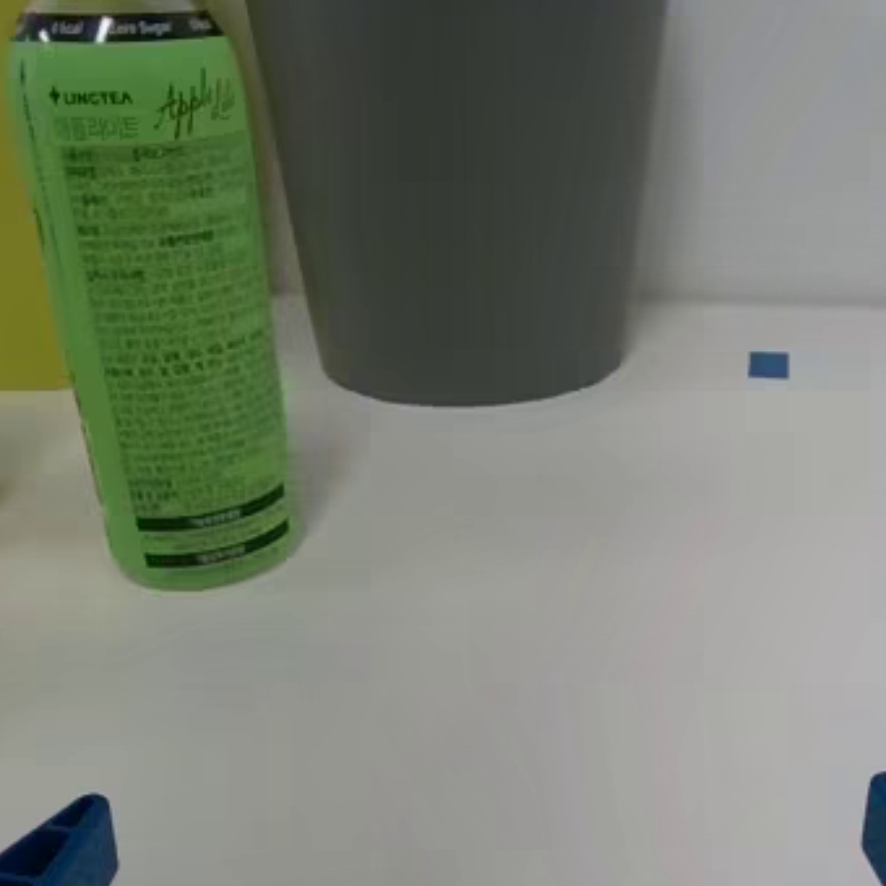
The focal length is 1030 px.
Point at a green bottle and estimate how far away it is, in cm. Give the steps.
Position in the image: (149, 228)
Edge pixels: (38, 231), (258, 187)
Apparent size = √((258 − 38)² + (231 − 187)²) = 224 px
True size ≈ 6.2 cm
Distance = focal length × true size ÷ apparent size = 1030 × 6.2 ÷ 224 = 28.5 cm
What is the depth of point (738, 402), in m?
0.461
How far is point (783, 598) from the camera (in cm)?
31.6
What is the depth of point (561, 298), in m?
0.450
